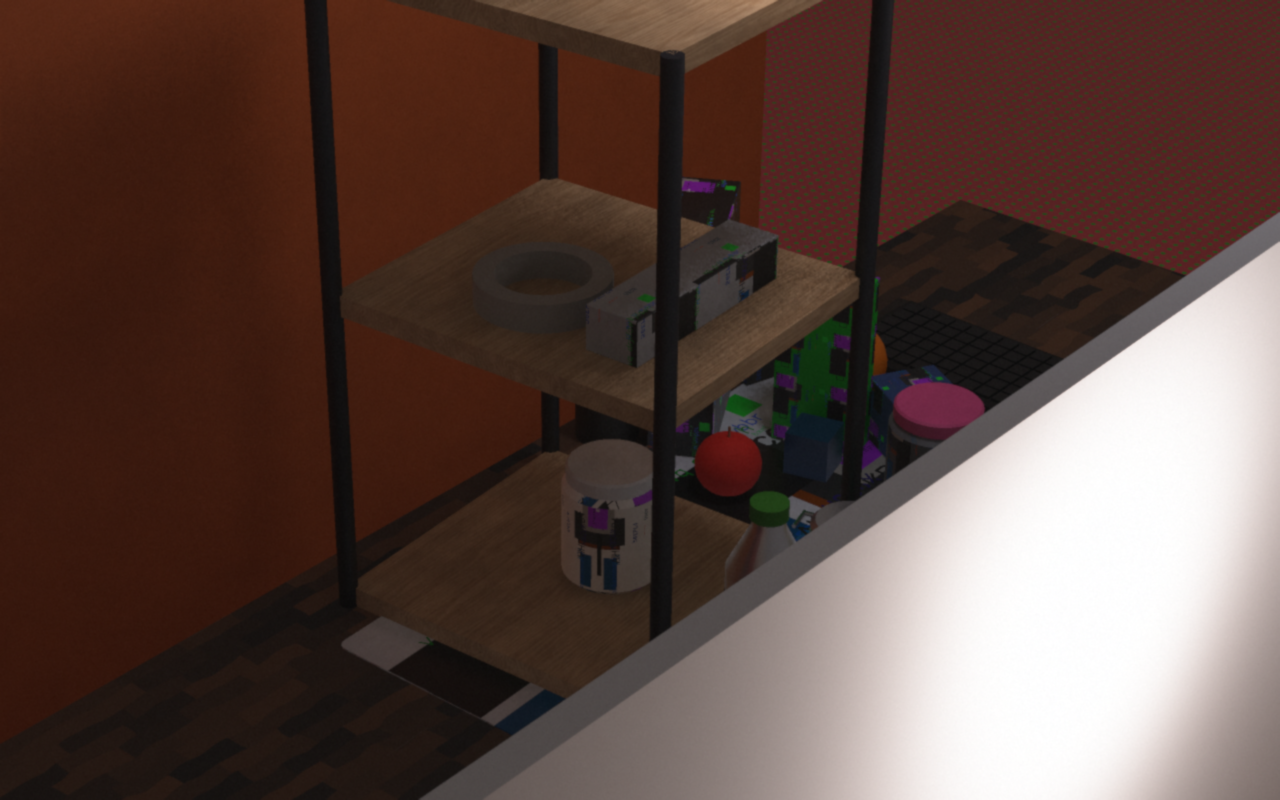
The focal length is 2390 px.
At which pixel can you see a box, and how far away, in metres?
(704,293), 1.797 metres

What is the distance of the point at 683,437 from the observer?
86.31 inches

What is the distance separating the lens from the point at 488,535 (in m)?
2.052

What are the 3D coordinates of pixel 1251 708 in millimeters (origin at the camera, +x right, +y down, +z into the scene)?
(442, 223, 1729)

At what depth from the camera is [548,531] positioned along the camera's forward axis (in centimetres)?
205.9

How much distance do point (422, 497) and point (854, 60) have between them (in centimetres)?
244.2

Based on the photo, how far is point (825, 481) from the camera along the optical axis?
216.6 centimetres

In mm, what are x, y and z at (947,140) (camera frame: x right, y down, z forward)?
(574, -484, 4468)

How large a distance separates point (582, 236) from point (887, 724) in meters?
0.759

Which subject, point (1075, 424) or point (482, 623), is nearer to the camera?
point (1075, 424)

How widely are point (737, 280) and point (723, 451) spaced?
0.312 metres

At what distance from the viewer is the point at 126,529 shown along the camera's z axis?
2.266m

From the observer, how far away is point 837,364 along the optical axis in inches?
85.16

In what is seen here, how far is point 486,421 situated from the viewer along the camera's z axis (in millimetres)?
2643

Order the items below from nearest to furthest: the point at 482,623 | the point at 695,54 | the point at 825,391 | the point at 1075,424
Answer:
the point at 1075,424
the point at 695,54
the point at 482,623
the point at 825,391

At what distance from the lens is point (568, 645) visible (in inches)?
75.33

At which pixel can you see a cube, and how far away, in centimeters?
(813, 447), 215.5 centimeters

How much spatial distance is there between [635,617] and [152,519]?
57.7 cm

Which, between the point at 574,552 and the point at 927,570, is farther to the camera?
the point at 574,552
